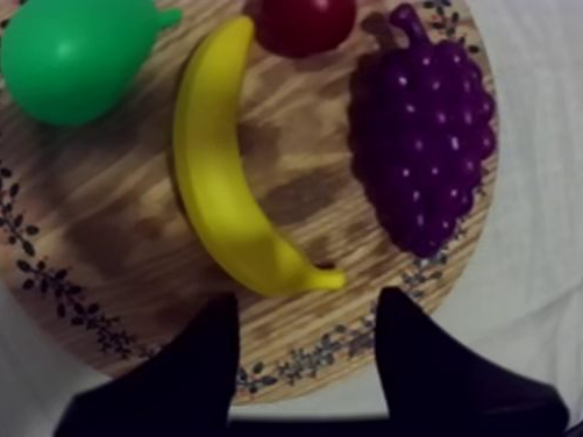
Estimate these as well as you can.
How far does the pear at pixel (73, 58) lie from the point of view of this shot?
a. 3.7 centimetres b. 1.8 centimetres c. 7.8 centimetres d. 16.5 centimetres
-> d
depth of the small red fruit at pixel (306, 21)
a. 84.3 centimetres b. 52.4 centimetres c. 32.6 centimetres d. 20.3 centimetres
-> d
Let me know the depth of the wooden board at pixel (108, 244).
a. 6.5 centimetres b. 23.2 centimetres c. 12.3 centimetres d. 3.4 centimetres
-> b
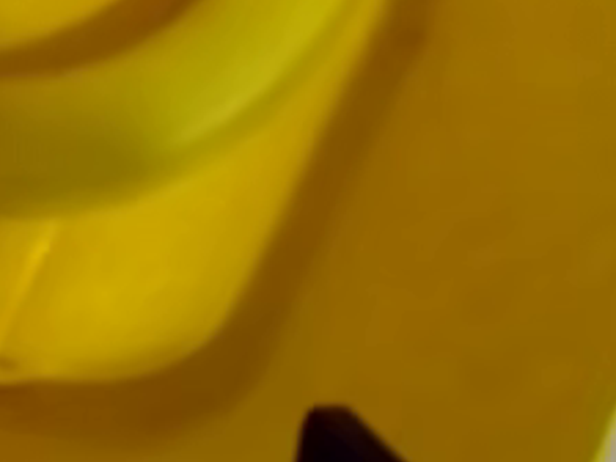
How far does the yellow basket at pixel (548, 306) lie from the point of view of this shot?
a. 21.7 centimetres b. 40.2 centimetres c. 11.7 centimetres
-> a
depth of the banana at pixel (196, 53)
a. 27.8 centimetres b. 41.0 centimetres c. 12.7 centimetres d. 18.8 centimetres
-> a
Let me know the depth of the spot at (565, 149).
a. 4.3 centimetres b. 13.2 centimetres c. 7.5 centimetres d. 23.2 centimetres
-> d
